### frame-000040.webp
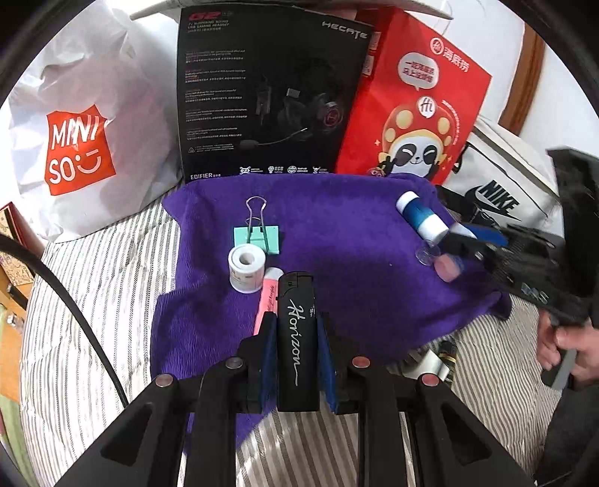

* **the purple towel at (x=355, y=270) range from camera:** 0.221m.
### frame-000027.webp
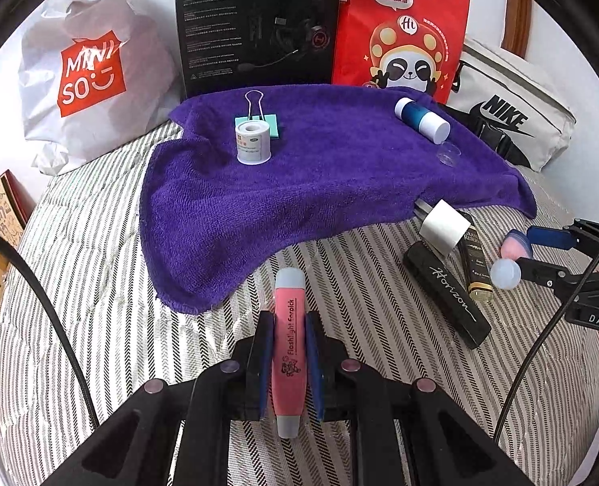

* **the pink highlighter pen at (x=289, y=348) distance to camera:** 0.107m.
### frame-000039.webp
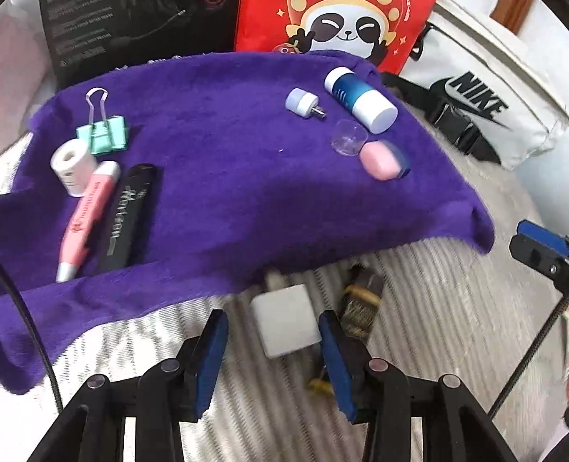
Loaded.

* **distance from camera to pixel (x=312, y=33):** 0.215m.
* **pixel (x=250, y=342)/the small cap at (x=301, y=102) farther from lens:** The small cap at (x=301, y=102).
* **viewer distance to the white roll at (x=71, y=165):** 0.113m.
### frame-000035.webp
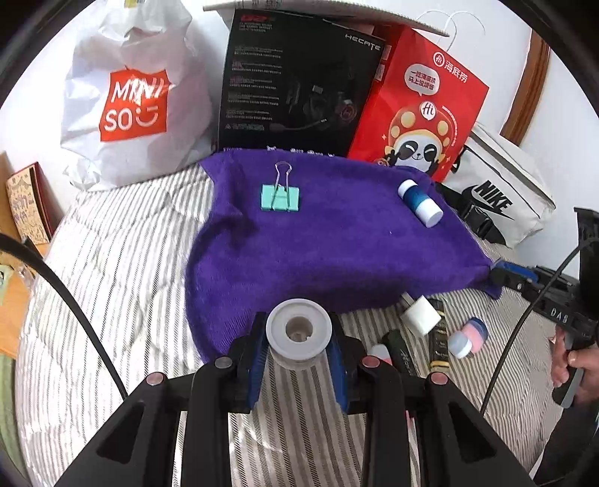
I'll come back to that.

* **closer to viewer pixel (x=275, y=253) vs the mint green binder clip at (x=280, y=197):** Pixel (x=275, y=253).
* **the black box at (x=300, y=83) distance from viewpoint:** 0.240m.
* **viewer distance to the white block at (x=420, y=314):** 0.176m.
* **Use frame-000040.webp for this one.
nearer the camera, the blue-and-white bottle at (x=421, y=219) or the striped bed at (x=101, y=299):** The striped bed.
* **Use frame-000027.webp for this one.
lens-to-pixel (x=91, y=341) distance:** 0.102m.
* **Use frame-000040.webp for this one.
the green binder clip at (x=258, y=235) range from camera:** 0.206m.
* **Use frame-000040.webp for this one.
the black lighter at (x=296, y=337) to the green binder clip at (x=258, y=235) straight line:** 0.119m.
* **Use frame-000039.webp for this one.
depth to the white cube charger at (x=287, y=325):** 0.103m.
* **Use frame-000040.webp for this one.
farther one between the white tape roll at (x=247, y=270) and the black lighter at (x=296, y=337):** The white tape roll.
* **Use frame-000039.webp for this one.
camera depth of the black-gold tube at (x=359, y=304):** 0.132m.
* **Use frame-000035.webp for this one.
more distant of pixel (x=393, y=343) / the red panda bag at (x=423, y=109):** The red panda bag at (x=423, y=109).
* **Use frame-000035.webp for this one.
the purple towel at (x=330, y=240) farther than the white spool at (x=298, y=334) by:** 0.132m.
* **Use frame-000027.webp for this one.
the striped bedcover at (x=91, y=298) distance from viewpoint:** 0.120m.
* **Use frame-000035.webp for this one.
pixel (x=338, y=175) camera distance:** 0.310m.
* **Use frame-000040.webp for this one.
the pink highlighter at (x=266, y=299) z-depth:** 0.172m.
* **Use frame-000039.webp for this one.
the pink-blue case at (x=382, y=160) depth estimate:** 0.180m.
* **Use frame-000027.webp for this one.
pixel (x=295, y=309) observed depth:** 0.118m.
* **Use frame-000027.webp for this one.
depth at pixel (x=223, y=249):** 0.127m.
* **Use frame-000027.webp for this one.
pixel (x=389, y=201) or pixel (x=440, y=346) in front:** Pixel (x=440, y=346).
